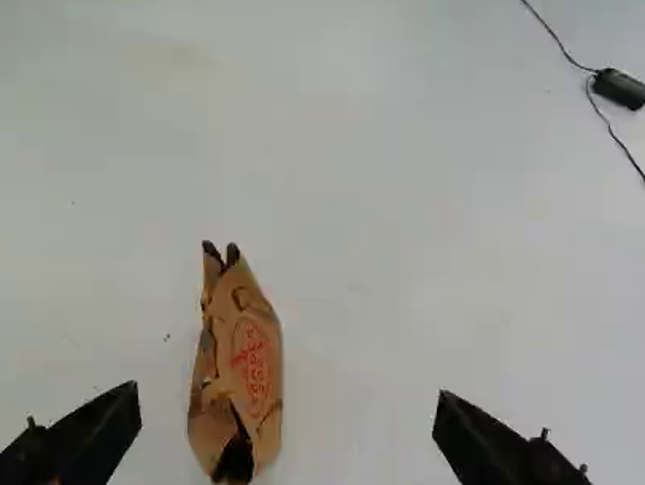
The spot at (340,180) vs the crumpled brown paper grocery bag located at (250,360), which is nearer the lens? crumpled brown paper grocery bag located at (250,360)
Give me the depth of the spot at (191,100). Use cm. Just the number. 129.6
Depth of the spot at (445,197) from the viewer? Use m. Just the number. 1.187
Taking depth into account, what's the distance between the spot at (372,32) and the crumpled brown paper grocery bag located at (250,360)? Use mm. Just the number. 1400
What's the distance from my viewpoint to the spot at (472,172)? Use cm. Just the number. 125.6
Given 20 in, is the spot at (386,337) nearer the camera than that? No.
